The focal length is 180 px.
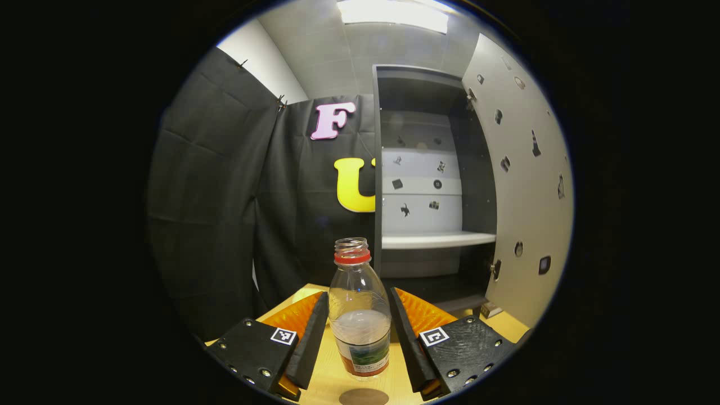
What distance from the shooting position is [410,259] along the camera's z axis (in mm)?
694

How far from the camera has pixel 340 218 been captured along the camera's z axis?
953mm

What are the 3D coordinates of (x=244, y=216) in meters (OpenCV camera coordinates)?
(-0.750, 0.094, 1.005)

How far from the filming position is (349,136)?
1.08 meters

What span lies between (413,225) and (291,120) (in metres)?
1.30

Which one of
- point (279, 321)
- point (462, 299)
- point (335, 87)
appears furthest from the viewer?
point (335, 87)

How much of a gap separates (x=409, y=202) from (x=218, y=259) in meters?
1.09

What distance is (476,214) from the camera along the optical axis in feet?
1.81

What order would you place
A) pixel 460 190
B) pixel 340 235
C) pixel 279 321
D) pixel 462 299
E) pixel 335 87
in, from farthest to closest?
pixel 335 87
pixel 340 235
pixel 460 190
pixel 462 299
pixel 279 321

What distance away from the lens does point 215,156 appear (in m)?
0.79

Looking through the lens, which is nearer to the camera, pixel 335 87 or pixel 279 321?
pixel 279 321

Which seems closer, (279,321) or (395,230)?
(279,321)

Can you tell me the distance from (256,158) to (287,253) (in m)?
0.81

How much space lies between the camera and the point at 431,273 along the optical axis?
68.4cm

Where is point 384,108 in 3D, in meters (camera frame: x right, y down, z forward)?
(0.126, -0.529, 0.744)

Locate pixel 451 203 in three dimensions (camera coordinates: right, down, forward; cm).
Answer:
(40.0, -0.5, 69.1)

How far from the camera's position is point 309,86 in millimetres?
2563

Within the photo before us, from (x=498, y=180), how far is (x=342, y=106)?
1201 mm

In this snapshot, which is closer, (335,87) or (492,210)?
(492,210)

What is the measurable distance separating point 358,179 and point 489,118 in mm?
731

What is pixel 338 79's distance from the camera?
2.34 meters

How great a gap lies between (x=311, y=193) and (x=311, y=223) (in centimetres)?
19.7

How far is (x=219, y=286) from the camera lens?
2.283 feet
